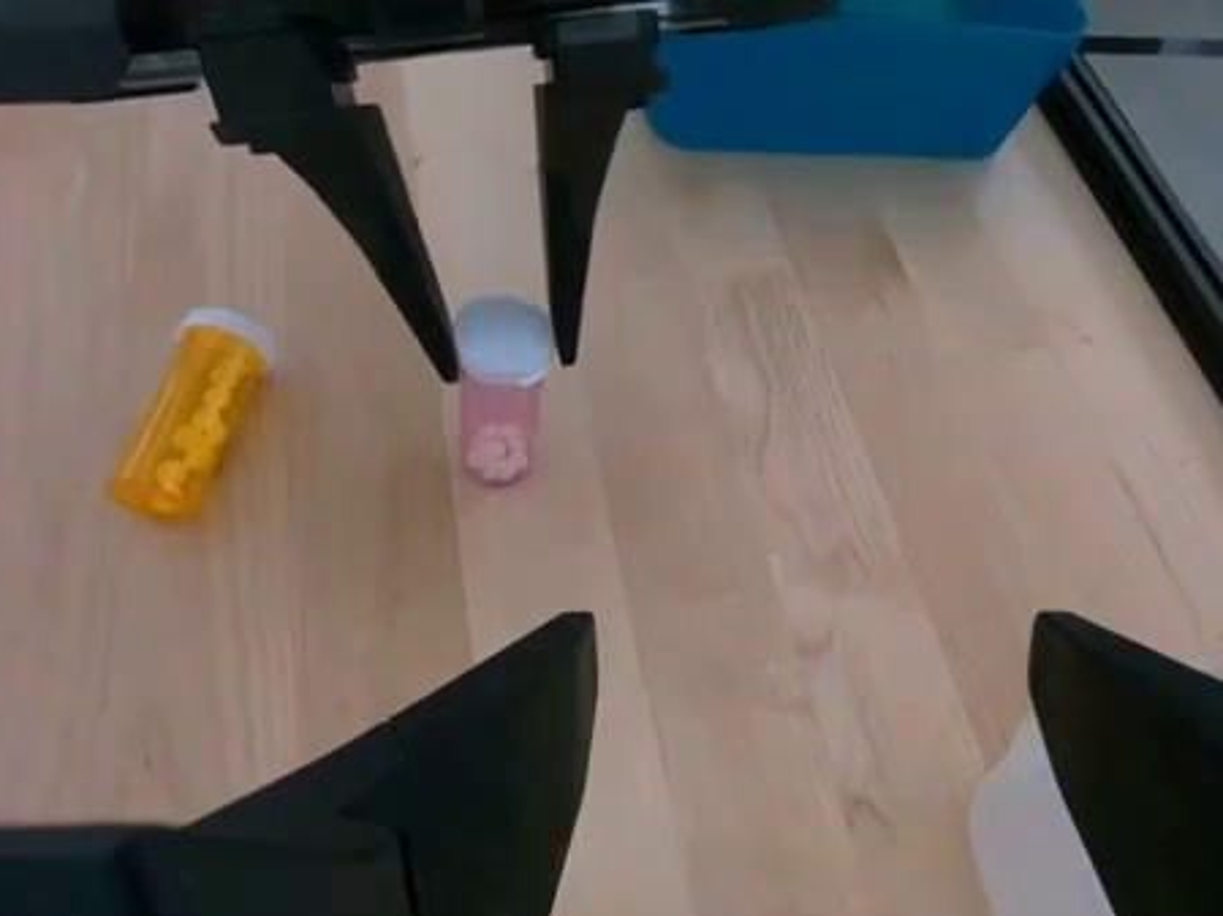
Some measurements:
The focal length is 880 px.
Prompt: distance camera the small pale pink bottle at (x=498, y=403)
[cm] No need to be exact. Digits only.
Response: 24

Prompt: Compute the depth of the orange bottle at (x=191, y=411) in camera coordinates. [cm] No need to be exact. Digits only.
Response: 26

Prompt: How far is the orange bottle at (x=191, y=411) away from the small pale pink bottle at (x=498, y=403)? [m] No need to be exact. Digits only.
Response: 0.10

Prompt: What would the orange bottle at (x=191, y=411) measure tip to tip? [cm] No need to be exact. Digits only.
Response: 6

